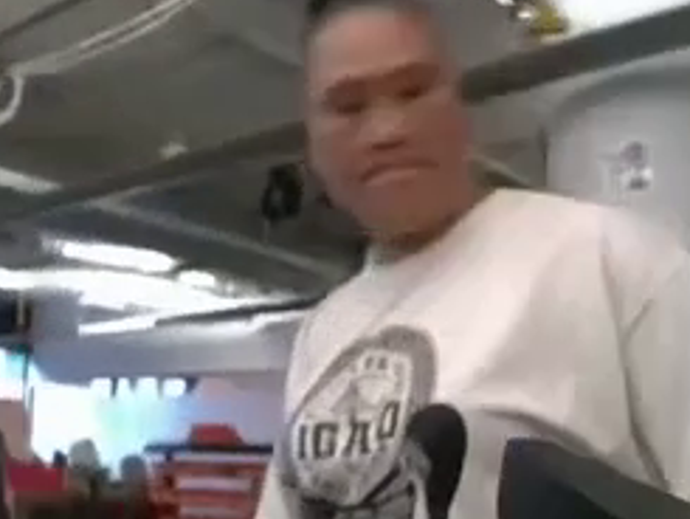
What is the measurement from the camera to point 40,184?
4876 mm

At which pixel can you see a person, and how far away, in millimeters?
[536,339], 717 millimeters

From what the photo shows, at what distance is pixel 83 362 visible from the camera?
17.778 ft

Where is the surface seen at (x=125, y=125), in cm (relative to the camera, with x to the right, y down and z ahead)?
(-119.0, -72.3, 484.8)

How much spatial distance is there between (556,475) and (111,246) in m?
5.58

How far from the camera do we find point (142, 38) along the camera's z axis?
4.16 metres

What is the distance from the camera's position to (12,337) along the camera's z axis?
208.90 inches

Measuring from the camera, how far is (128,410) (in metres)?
5.42

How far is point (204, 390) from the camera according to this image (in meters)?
5.60

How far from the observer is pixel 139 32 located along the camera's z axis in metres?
4.09

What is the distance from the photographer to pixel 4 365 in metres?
5.25

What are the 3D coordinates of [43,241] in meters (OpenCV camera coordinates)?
(-1.813, -0.116, 5.295)
